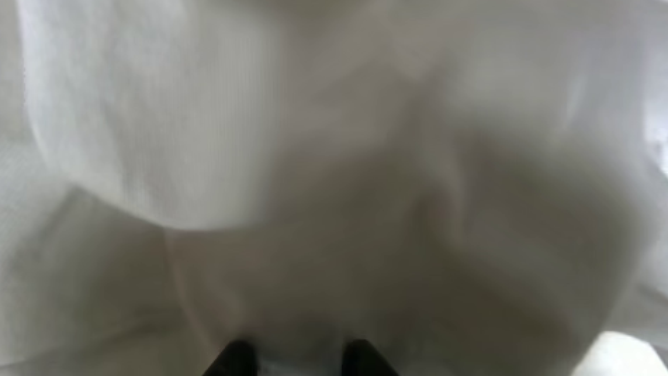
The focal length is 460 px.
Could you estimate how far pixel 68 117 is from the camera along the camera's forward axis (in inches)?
4.05

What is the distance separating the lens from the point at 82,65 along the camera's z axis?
103 mm

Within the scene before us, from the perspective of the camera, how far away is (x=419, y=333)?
11.2 centimetres

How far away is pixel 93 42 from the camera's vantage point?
0.340 ft

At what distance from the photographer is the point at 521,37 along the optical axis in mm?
112

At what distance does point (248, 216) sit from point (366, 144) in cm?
3.3

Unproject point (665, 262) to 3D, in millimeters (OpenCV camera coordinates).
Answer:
(80, 18, 115)

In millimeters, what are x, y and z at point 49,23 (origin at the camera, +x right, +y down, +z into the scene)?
(-67, -39, 103)

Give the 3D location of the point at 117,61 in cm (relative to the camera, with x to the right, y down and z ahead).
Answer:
(-5.1, -3.0, 10.4)

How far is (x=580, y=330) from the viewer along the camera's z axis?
114mm

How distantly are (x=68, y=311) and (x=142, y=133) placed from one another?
0.154 feet

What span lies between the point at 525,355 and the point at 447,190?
45 mm

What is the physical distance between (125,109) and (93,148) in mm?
12

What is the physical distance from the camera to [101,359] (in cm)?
10.5

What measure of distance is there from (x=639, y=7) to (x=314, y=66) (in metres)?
0.08

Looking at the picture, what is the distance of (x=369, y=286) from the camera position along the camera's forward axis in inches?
4.33

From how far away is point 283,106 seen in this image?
0.353 ft

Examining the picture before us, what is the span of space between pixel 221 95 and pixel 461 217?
6.4 centimetres
